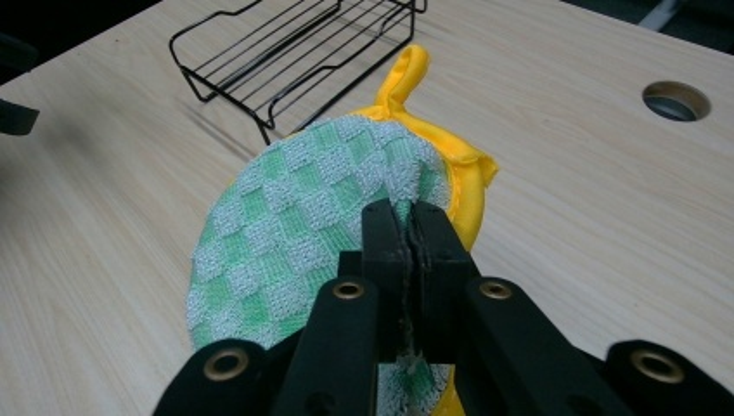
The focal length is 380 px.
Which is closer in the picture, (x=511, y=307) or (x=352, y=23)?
(x=511, y=307)

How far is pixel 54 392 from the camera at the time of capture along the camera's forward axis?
0.233m

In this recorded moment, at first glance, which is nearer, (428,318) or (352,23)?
(428,318)

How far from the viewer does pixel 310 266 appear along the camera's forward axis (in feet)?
0.409

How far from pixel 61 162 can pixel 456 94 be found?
36.8 centimetres

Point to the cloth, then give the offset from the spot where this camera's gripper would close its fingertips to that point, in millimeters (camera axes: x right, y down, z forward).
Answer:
(302,226), offset (-32, 0, 23)

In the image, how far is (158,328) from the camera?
0.248 metres

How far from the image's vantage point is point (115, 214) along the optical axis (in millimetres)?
305

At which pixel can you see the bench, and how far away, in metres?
[563, 215], 0.265 metres

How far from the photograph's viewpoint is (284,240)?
0.444 feet

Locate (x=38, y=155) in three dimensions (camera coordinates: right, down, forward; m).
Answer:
(-0.310, -0.050, 0.353)

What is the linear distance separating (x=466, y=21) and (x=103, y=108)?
0.388m

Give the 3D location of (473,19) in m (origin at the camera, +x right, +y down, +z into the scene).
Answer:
(0.115, -0.201, 0.401)

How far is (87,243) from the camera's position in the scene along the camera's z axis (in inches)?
11.49

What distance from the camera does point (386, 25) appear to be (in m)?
0.409

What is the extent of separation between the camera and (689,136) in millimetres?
292

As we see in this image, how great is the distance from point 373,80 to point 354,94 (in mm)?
26

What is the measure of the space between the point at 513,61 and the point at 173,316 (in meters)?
0.360

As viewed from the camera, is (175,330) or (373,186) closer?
(373,186)
